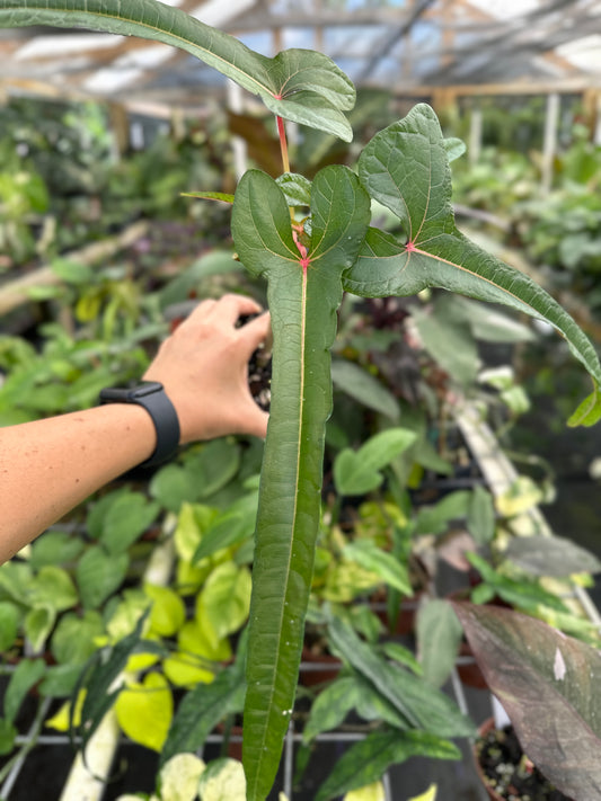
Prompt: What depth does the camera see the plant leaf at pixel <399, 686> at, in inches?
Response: 23.9

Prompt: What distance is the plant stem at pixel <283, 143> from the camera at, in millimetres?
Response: 429

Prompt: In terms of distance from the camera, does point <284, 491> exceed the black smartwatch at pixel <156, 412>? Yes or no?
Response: no

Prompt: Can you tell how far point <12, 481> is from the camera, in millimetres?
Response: 420

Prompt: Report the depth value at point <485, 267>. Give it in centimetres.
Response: 40.2

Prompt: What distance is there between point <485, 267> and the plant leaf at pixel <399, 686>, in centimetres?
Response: 35.8

